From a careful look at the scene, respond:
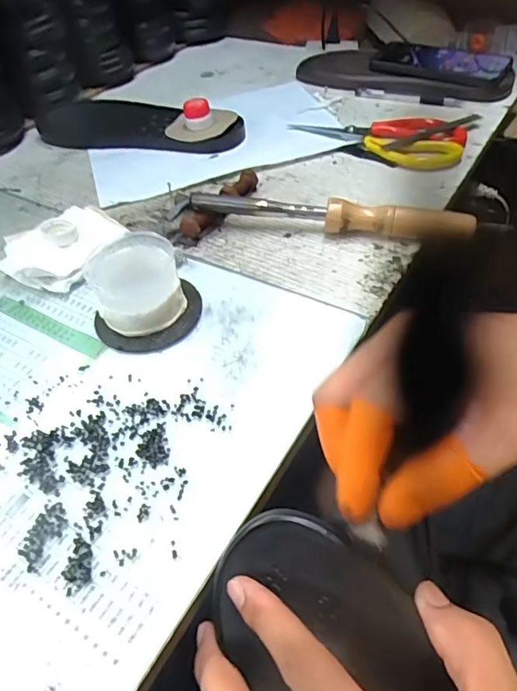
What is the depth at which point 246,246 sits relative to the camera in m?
0.442

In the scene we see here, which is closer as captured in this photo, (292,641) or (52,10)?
(292,641)

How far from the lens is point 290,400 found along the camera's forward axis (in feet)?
1.030

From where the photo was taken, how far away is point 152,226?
18.80 inches

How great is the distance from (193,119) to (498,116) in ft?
1.182

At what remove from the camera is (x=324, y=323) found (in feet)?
1.180

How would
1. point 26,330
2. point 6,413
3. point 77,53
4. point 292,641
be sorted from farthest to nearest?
1. point 77,53
2. point 26,330
3. point 6,413
4. point 292,641

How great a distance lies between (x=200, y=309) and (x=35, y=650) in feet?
0.785

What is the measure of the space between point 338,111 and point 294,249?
283 mm

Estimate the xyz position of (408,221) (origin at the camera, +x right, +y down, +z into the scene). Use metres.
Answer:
(0.130, -0.107, 0.419)

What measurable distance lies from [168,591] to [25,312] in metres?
0.263

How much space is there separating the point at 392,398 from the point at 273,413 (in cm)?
11.3

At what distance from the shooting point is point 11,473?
11.58 inches

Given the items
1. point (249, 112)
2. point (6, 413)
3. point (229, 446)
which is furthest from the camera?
point (249, 112)

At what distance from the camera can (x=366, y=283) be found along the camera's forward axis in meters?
0.399

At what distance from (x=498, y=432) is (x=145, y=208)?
0.404 meters

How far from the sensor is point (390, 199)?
1.573ft

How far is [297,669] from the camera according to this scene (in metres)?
0.204

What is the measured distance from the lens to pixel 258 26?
0.975m

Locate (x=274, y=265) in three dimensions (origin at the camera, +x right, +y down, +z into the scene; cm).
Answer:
(1.4, -7.0, 42.3)

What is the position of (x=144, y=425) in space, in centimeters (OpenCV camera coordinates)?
(-7.4, 5.2, 31.0)

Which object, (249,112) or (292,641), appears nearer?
(292,641)

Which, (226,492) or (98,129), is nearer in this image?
(226,492)
